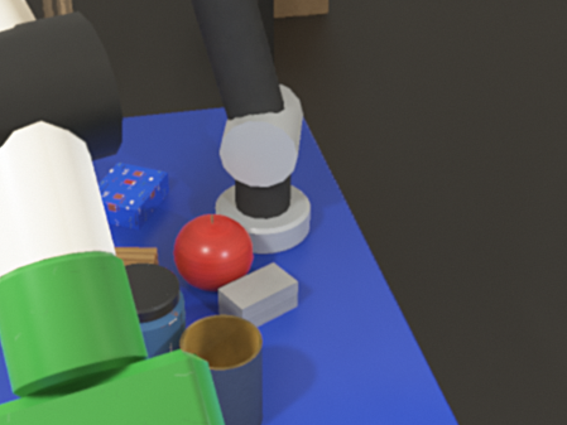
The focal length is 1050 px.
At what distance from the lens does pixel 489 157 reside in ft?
8.92

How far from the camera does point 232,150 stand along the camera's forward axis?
1.12 meters

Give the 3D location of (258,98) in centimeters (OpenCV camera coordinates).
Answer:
(-2.6, -11.8, 109.7)

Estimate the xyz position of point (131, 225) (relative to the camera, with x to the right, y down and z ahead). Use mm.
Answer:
(-174, 15, 1221)

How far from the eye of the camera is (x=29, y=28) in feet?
1.35

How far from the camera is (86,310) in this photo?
0.38 m

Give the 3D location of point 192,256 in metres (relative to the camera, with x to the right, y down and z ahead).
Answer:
(-0.093, 0.046, 1.089)

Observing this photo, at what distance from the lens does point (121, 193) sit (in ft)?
4.04

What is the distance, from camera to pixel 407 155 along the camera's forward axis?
107.12 inches

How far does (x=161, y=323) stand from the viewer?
3.049 feet

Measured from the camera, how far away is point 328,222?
48.72 inches

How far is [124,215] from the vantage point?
1217 mm

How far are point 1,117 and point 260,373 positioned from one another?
0.58m
